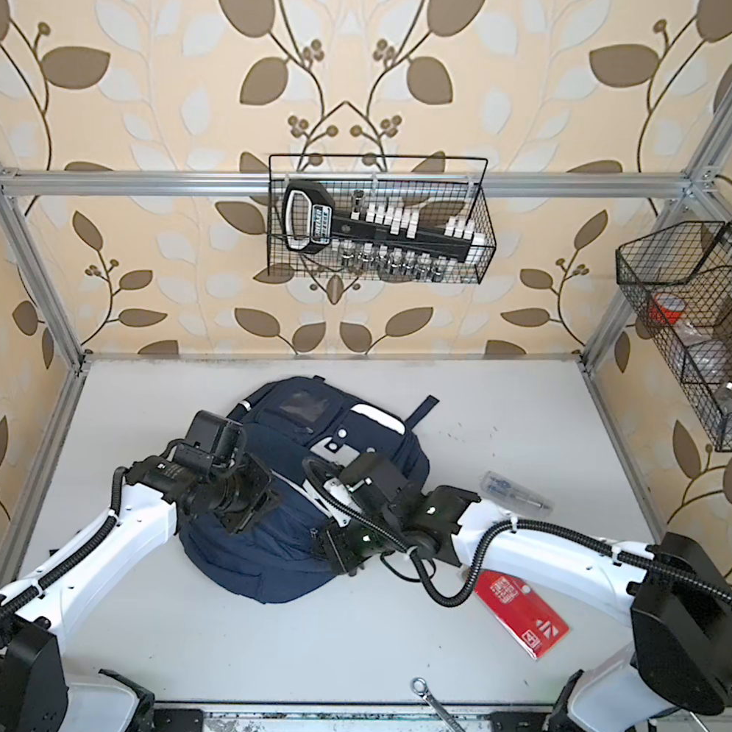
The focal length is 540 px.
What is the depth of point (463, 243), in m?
0.833
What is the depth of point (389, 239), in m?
0.856
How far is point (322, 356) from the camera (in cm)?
127.4
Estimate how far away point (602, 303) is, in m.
1.152
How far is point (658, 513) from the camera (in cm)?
103.3
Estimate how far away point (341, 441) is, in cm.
98.4
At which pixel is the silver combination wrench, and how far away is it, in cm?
(420, 687), 79.9 cm
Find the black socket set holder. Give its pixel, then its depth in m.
(311, 221), 0.876 m
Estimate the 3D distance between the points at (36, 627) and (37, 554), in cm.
58.1
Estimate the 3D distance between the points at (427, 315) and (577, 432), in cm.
38.8
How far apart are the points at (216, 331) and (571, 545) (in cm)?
89.3
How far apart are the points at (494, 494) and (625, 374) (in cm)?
45.5
